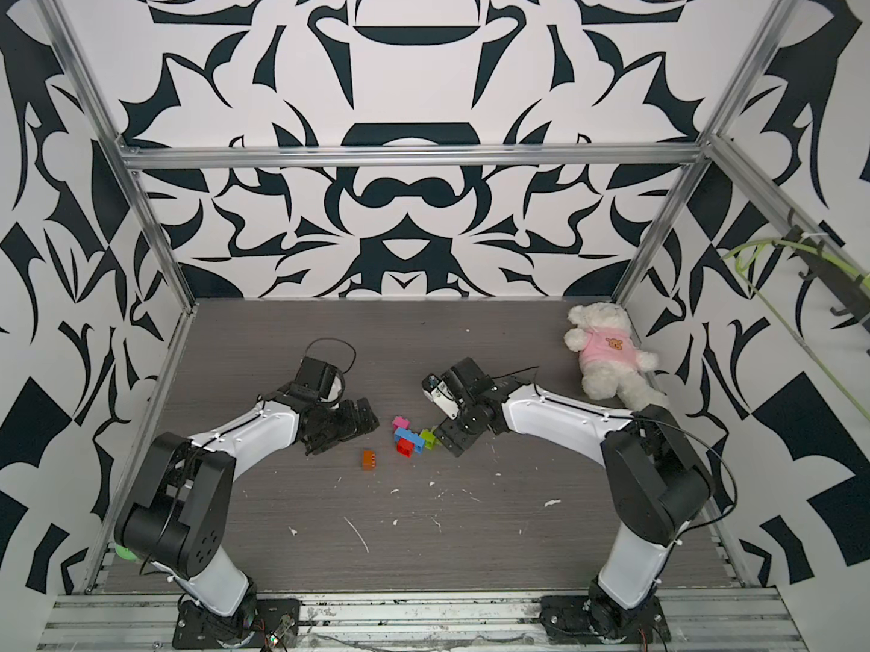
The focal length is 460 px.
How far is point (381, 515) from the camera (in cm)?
87.0
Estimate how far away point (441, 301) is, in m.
1.25
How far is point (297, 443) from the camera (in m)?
0.68
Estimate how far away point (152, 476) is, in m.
0.47
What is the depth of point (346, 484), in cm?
90.7
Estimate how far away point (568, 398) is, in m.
0.61
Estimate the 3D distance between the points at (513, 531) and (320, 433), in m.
0.41
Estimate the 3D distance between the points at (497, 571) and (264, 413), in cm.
51.3
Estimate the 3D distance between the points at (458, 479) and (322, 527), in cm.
28.2
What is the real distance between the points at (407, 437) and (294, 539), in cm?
29.0
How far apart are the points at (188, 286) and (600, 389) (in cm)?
103.8
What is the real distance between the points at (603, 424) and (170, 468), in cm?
50.1
